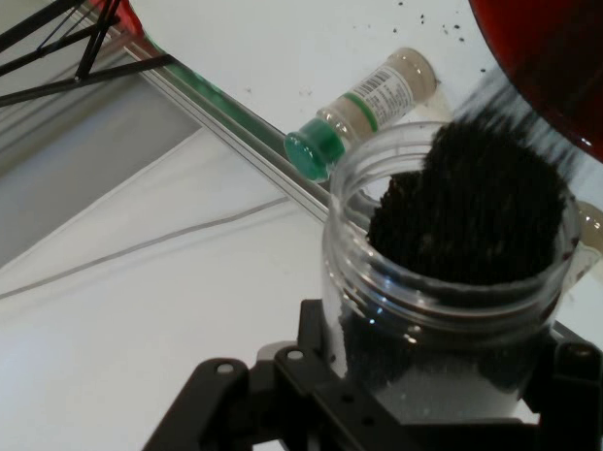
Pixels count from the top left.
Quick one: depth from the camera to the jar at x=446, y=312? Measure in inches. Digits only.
5.3
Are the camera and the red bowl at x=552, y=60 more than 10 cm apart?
yes
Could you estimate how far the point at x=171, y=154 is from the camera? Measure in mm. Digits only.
1046
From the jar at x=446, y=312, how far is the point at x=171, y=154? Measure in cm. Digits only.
96.0
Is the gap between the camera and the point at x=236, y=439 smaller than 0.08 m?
no
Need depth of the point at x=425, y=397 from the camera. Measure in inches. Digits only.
5.7
